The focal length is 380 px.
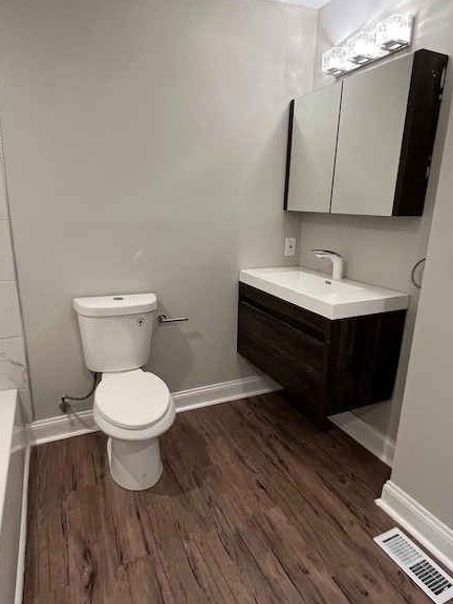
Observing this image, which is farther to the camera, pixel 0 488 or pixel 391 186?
pixel 391 186

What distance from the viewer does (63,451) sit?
2024 mm

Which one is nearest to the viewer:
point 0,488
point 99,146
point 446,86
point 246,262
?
point 0,488

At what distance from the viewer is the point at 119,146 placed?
74.2 inches

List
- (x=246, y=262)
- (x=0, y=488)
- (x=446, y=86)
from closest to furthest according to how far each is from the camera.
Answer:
(x=0, y=488)
(x=446, y=86)
(x=246, y=262)

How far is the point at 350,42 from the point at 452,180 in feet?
3.41

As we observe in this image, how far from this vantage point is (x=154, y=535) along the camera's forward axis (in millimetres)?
1539

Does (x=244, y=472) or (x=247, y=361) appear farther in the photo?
(x=247, y=361)

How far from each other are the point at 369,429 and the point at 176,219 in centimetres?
155

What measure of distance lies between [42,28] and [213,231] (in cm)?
122

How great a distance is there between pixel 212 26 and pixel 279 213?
41.2 inches

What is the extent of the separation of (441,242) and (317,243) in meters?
1.00

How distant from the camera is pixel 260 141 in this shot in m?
2.20

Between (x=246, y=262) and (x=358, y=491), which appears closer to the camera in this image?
(x=358, y=491)

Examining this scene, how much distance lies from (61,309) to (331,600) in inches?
66.5

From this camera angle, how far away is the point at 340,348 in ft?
5.54

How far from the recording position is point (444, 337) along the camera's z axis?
1398 mm

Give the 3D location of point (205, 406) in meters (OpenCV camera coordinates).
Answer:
(-0.14, 0.67, 2.46)

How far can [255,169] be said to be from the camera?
223cm

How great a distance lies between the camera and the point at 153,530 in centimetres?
156

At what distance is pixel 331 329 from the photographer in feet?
5.39

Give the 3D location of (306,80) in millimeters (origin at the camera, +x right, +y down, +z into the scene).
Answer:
(463, -1295, 2226)

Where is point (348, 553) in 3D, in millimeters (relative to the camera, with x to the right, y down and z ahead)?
(469, 969, 1495)
